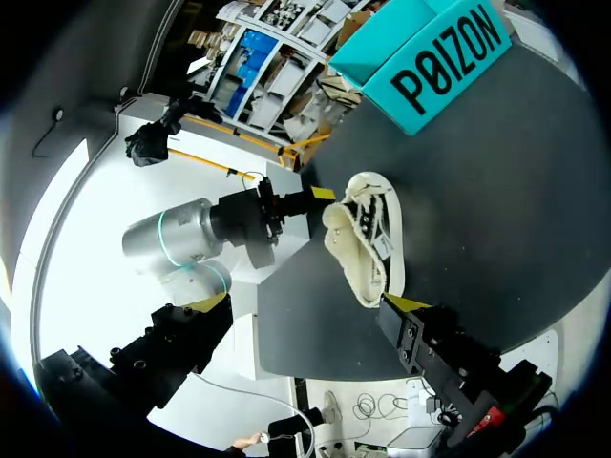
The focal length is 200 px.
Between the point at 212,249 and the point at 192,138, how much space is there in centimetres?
225.1

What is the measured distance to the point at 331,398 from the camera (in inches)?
44.48

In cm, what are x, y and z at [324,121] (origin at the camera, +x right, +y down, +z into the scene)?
(18.9, -116.9, 202.7)

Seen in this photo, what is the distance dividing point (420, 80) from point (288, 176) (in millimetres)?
523

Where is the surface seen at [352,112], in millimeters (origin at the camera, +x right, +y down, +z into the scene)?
(142, -357, 545)

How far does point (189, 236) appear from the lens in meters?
0.250

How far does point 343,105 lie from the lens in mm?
1592

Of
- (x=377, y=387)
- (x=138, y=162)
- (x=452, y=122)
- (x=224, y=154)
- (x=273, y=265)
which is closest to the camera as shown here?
(x=452, y=122)

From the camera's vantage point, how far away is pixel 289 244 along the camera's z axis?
0.577 m

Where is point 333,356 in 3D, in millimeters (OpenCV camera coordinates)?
(57, 281, 369)

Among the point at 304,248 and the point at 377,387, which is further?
the point at 377,387

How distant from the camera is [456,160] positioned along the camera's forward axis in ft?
0.829

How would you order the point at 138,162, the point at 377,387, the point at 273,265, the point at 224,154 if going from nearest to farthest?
the point at 273,265 < the point at 377,387 < the point at 138,162 < the point at 224,154

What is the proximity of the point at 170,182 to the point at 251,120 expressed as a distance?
118.3cm

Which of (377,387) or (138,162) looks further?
(138,162)

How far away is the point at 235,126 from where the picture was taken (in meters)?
2.161

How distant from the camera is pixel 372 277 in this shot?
0.320 m

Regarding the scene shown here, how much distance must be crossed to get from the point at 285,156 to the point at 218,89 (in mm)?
1289

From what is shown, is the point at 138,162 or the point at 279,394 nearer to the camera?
the point at 138,162

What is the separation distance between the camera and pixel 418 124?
0.317 meters

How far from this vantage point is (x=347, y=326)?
0.367m

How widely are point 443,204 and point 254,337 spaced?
48.47 inches

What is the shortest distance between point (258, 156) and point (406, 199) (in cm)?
223.1
